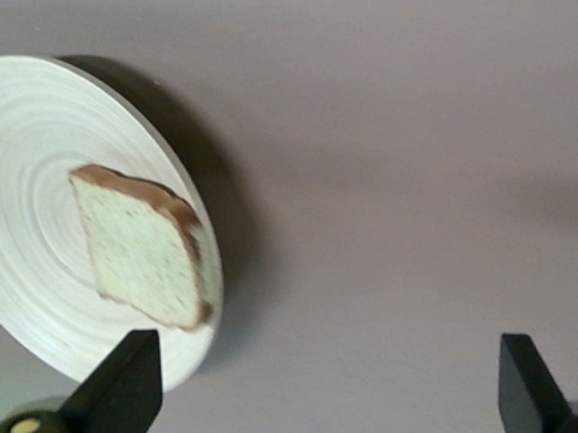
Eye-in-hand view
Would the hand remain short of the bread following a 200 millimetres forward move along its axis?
Yes
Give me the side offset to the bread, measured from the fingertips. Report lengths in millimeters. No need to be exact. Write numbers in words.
Left one hundred forty-seven millimetres
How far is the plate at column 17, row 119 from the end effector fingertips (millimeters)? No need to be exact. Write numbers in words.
Four hundred nine millimetres
